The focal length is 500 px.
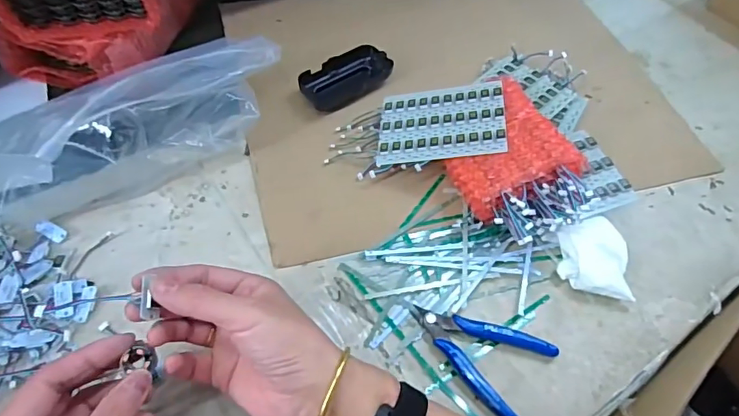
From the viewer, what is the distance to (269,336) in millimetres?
311

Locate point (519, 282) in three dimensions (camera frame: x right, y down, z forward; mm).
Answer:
(138, 69, 463)

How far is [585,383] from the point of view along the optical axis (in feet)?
1.359

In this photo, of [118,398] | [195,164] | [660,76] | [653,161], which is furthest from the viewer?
[660,76]

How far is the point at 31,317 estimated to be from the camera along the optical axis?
1.307 feet

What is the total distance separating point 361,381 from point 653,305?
11.87 inches

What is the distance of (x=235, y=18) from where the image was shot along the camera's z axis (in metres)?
0.640

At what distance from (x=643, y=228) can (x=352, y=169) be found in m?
0.306

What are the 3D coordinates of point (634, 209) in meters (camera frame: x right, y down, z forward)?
(0.280, 0.001, 0.530)

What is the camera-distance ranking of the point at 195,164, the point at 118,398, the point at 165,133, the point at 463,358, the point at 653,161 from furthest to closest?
1. the point at 653,161
2. the point at 195,164
3. the point at 165,133
4. the point at 463,358
5. the point at 118,398

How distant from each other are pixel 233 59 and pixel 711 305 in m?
0.503

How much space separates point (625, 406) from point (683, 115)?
1.278ft

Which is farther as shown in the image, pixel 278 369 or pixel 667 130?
pixel 667 130

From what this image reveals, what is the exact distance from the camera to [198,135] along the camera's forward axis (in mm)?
479

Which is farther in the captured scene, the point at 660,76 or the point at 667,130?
the point at 660,76

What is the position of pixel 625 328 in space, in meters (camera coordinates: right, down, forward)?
(0.227, 0.107, 0.445)

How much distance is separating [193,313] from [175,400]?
10.9 cm

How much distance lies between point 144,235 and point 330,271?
0.173m

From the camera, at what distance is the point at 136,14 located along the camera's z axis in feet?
1.757

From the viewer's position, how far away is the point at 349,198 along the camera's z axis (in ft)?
1.657

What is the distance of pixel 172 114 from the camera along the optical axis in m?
0.454

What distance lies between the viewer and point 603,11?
721mm

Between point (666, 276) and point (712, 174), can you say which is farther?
point (712, 174)
